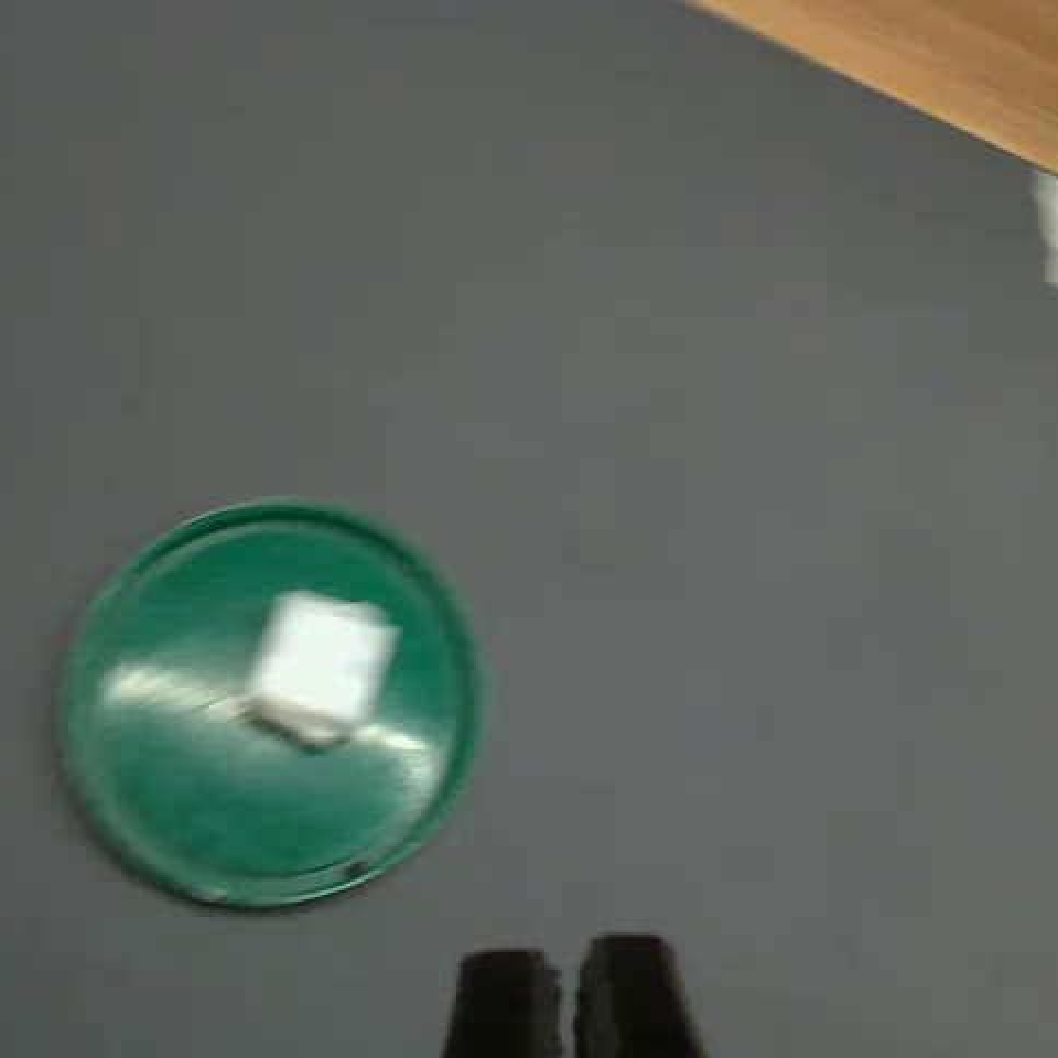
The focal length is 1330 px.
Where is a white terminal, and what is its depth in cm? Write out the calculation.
Location: (322, 664)
Edges: (296, 739), (342, 601)
Size in pixels = √((342 − 296)² + (739 − 601)²) = 145 px
Actual size ≈ 3.3 cm
Distance from the camera = focal length × actual size ÷ size in pixels = 1330 × 3.3 ÷ 145 = 30.3 cm
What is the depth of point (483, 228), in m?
0.360
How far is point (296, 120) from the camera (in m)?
0.358
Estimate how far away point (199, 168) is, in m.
0.343
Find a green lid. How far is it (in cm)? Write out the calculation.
Location: (179, 818)
Edges: (63, 747), (475, 664)
Size in pixels = √((475 − 63)² + (747 − 664)²) = 420 px
Actual size ≈ 8.9 cm
Distance from the camera = focal length × actual size ÷ size in pixels = 1330 × 8.9 ÷ 420 = 28.2 cm
